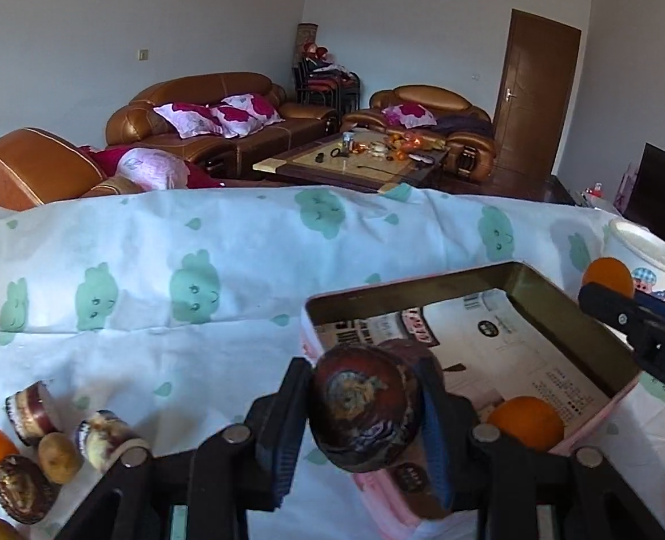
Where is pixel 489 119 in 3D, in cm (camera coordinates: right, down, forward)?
(170.3, -169.2, 333.4)

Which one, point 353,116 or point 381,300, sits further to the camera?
point 353,116

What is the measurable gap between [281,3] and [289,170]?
124.81 inches

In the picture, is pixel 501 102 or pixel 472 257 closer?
pixel 472 257

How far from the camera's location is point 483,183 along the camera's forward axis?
125.65 inches

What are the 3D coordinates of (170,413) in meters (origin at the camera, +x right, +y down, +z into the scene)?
(-0.099, 0.085, 0.182)

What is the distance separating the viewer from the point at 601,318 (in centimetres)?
14.5

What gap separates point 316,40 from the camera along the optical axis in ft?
12.576

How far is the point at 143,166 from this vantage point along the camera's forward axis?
1.115 meters

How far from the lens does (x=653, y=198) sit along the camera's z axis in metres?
1.296

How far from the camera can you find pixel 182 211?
28.0cm

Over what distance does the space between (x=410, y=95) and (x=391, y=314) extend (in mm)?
3891

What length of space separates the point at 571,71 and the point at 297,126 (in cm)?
336.5

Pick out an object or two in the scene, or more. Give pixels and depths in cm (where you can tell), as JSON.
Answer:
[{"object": "dark fruit", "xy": [23, 489]}, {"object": "open tin box", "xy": [544, 289], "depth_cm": 25.2}, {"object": "orange", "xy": [526, 423], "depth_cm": 14.6}]

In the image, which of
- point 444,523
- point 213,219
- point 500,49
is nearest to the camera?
point 444,523

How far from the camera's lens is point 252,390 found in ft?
0.672

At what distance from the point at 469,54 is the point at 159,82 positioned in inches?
132.22

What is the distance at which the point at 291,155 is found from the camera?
1802 millimetres
